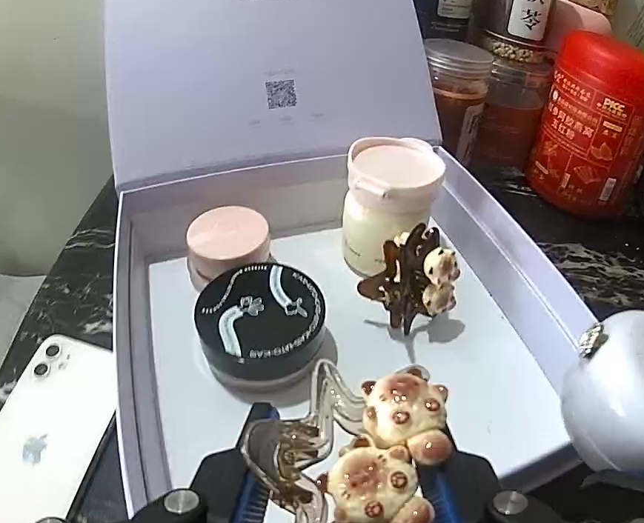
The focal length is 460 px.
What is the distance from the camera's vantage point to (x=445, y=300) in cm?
24.1

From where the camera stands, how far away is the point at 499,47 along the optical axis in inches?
13.46

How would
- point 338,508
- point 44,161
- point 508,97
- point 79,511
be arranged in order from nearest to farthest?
point 338,508
point 79,511
point 508,97
point 44,161

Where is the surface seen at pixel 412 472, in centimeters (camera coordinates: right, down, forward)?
(1.8, 4.2, 8.4)

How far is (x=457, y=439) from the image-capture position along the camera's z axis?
21.1 cm

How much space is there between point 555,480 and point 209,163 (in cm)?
27.1

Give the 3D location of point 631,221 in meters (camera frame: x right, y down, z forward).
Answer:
(0.301, -0.045, 0.370)

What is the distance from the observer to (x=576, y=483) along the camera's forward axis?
7.51 inches

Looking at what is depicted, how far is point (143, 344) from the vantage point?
9.28 inches

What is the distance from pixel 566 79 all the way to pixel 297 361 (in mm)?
305

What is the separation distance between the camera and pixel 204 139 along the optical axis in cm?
27.4

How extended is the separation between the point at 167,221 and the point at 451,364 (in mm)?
198

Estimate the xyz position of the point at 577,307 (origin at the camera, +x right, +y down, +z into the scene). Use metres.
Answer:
(0.133, 0.022, 0.209)

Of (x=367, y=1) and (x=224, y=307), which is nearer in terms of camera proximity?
(x=224, y=307)

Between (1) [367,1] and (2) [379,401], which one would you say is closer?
(2) [379,401]

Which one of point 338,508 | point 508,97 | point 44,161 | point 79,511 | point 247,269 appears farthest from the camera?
point 44,161

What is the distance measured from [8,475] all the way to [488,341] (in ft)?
0.93

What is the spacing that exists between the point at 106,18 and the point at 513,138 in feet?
1.11

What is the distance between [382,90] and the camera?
0.30m

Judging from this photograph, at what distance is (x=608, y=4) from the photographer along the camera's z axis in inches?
13.22

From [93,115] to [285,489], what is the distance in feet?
1.93

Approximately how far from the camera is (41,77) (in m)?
0.49

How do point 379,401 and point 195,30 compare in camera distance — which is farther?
point 195,30
